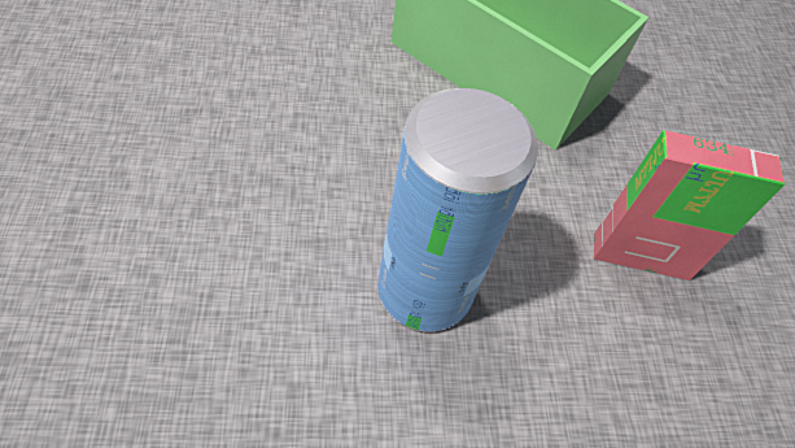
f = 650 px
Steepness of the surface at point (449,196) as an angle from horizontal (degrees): 90°
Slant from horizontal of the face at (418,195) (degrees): 90°
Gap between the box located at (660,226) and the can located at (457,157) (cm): 7.8 centimetres
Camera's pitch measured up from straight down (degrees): 34°
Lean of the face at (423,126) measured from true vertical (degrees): 89°
